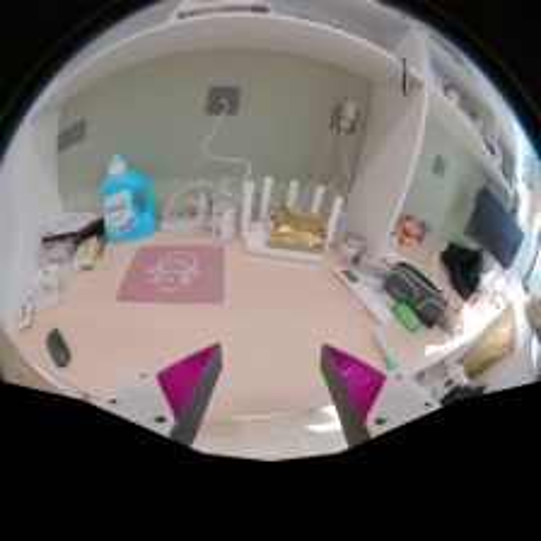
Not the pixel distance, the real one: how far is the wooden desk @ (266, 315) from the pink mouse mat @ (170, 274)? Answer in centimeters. about 25.3 cm
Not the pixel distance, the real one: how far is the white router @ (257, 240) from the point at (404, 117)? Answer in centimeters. about 55.3 cm
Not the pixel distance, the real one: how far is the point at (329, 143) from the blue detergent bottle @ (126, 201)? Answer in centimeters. about 63.9 cm
